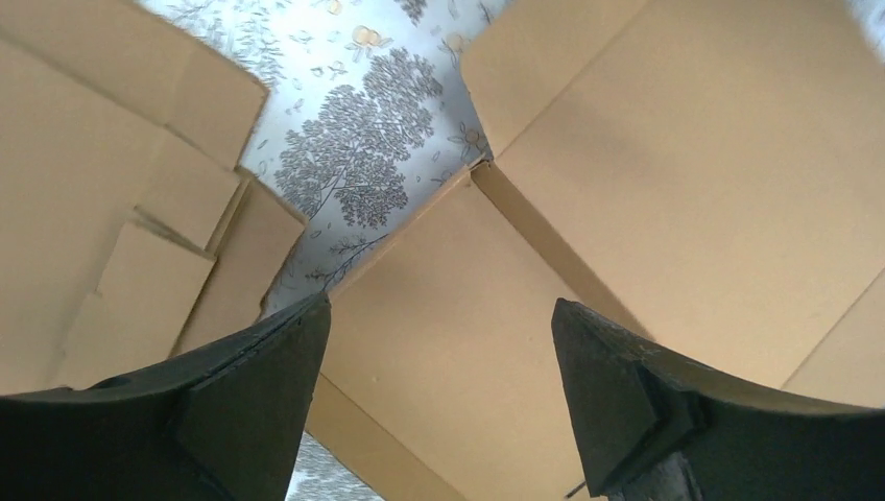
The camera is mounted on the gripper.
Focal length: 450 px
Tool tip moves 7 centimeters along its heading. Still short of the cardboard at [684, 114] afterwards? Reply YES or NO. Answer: YES
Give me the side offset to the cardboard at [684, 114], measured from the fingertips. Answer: 14.9 centimeters right, approximately.
